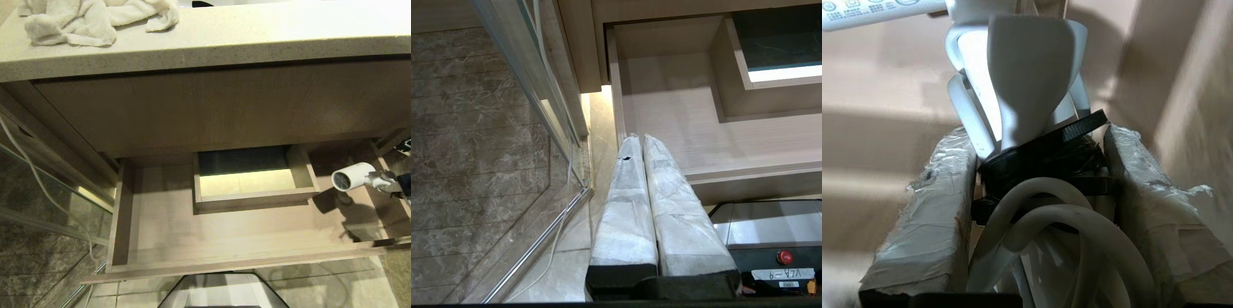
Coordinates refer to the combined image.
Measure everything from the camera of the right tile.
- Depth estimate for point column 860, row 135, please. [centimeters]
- 33.5 centimeters.
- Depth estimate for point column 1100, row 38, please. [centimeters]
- 30.5 centimeters.
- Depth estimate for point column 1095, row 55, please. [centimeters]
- 31.6 centimeters.
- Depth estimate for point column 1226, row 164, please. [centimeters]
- 33.5 centimeters.
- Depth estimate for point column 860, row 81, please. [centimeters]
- 31.7 centimeters.
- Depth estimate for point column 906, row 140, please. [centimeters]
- 34.1 centimeters.
